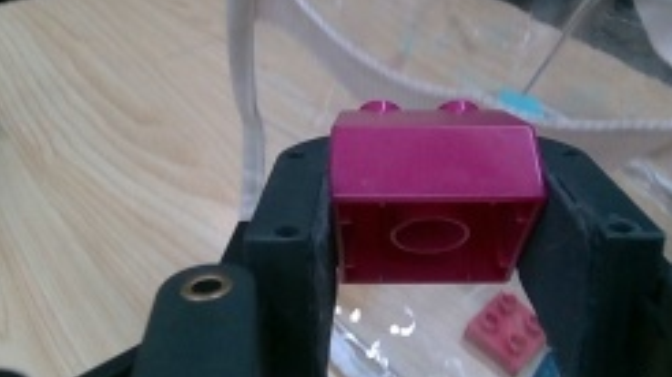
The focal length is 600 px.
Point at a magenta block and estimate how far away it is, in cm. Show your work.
Position in the image: (438, 178)
Edge pixels: (331, 192), (544, 192)
Size in pixels = 544 - 331 = 213 px
Actual size ≈ 3.2 cm
Distance = focal length × actual size / size in pixels = 600 × 3.2 / 213 = 9.0 cm
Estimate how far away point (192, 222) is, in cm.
33.7
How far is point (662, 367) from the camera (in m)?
0.070
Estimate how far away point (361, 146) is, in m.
0.093
